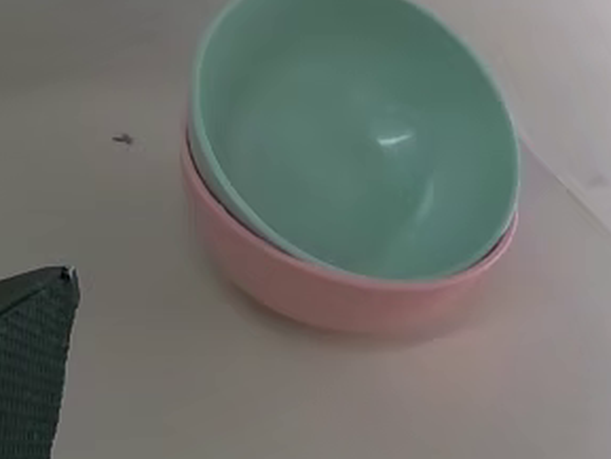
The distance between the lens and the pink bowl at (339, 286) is 28.0 cm.
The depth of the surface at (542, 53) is 53.7 cm.
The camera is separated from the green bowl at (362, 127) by 35.5 cm.
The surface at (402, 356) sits 32.1 cm from the camera.
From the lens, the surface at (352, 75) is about 34.8 cm away.
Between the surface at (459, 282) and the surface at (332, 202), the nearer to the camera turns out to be the surface at (459, 282).
